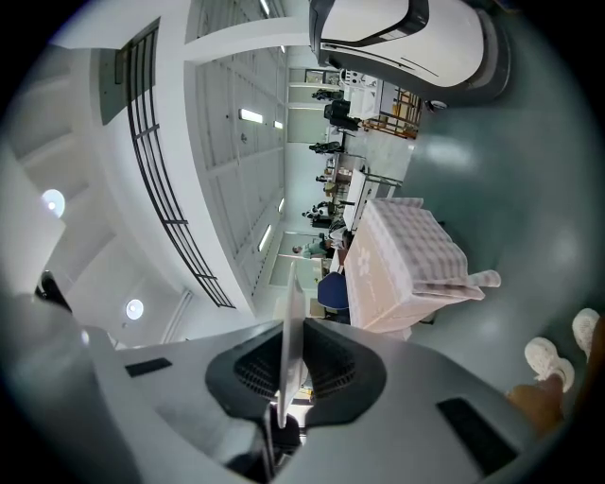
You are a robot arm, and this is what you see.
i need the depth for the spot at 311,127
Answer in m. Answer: 4.56m
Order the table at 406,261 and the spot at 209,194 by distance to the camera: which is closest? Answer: the table at 406,261
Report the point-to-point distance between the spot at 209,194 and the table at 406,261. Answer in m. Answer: 2.06m
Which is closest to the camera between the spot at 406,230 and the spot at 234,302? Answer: the spot at 406,230
